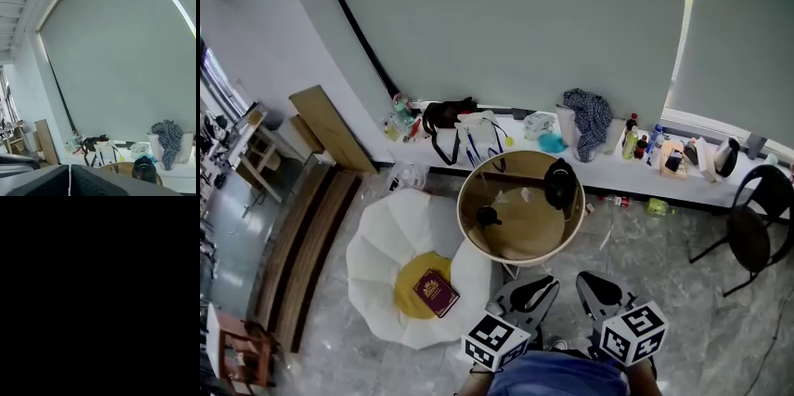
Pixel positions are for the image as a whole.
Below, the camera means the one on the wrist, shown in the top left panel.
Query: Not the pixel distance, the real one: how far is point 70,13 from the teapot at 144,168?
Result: 5.6 ft
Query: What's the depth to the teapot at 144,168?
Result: 1.6 ft
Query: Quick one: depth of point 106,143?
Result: 3.5 ft
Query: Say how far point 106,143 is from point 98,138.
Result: 0.7 ft
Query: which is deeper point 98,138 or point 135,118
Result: point 98,138
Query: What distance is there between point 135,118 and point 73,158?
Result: 3.5 ft
